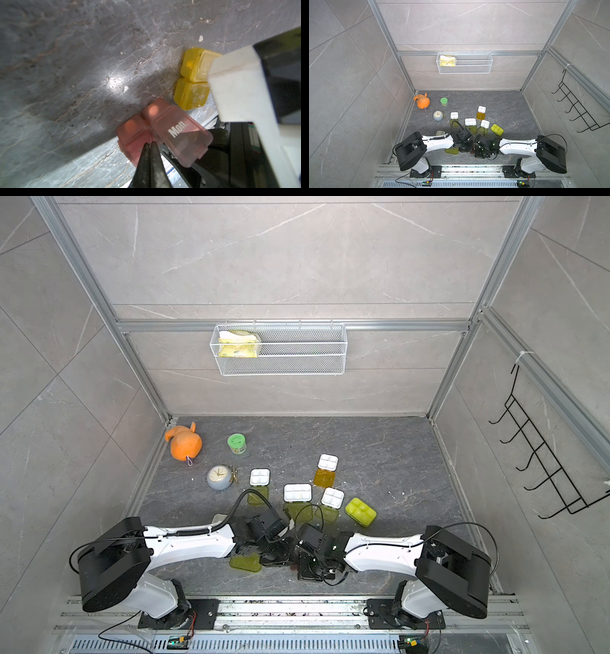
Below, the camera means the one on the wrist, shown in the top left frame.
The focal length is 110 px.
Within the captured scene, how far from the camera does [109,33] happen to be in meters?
0.068

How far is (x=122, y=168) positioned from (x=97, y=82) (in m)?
0.105

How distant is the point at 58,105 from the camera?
6.7 cm

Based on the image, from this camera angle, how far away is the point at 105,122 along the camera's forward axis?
0.294ft

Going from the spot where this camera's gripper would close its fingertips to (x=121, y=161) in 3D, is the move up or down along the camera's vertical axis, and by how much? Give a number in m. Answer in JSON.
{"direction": "down", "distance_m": 0.025}

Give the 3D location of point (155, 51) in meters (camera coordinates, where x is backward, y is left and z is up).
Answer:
(-0.091, -0.005, 0.031)

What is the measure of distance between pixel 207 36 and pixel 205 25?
0.013 m

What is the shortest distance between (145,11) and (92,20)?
0.120 feet

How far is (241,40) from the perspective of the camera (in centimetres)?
17.4

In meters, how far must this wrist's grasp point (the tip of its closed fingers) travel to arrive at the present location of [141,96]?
0.046

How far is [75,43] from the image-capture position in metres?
0.060

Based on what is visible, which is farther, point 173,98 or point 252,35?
point 252,35

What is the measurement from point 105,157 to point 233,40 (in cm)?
22.4

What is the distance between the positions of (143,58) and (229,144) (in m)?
0.098

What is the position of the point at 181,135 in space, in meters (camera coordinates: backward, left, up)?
(-0.076, -0.023, -0.031)

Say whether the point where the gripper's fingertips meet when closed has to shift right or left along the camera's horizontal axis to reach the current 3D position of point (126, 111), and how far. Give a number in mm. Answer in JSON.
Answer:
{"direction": "left", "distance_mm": 22}

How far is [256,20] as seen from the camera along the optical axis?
17.9 centimetres

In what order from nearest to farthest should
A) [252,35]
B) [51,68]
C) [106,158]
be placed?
[51,68]
[106,158]
[252,35]

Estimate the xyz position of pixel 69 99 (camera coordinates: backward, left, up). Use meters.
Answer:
(-0.069, 0.053, -0.006)

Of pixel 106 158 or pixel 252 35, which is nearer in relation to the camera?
pixel 106 158

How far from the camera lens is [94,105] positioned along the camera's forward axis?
8.0 centimetres

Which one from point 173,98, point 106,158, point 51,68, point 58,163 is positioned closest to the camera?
point 51,68

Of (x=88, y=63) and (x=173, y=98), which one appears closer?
(x=88, y=63)

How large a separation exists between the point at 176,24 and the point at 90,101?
93mm

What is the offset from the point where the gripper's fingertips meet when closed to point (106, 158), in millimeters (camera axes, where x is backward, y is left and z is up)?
(-10, 44, -14)

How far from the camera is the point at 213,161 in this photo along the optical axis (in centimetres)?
8.0

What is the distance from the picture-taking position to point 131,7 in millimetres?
70
